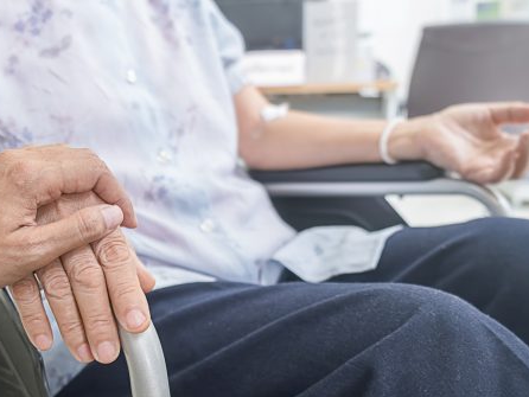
Range to the chair armrest at pixel (376, 183) in cm? A rough figure will do. Say it as you would aloud.
=> one hundred forty centimetres
Camera distance of the surface at (81, 10) in cm? A rough figure will do. Say it as you would aloud.
=> one hundred twenty-two centimetres
What is the distance between the camera and the surface at (303, 132) in cm? A rough figure will do. Say it as you would aloud.
=> one hundred forty-six centimetres
Depth of the surface at (521, 390) from the viewer in cm? A rough figure will do. Say it as you would aloud.
=> ninety-eight centimetres
what depth is the surface at (370, 376) at
Measure in cm. A rough figure will do. Say it as you would aloud.
=> one hundred centimetres
Kindly provide the distance between the chair armrest at pixel (376, 183) and the surface at (521, 390). Measure in cm. A rough figure will do. Say it as you would aloud.
=> forty-eight centimetres
